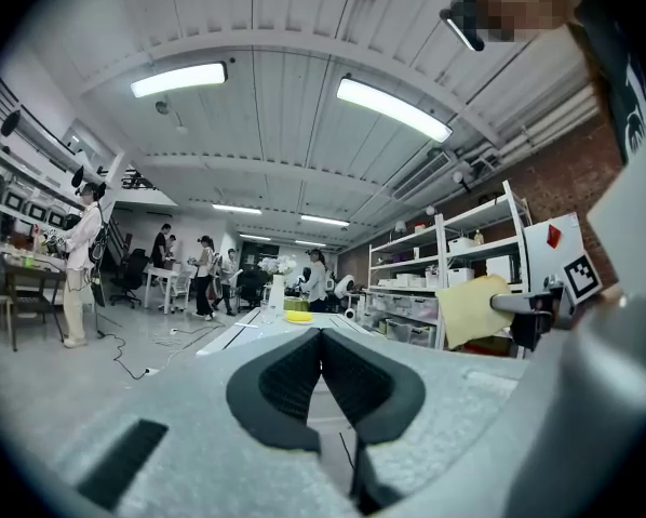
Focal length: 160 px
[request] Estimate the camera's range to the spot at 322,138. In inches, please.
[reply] 76.9 in
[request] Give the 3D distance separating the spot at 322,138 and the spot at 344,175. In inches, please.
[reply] 34.7 in
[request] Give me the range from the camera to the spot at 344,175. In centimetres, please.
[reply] 272.3 cm
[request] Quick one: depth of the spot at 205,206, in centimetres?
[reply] 390.1 cm
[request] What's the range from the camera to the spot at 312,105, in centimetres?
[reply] 143.4 cm
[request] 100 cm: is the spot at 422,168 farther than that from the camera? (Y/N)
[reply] Y
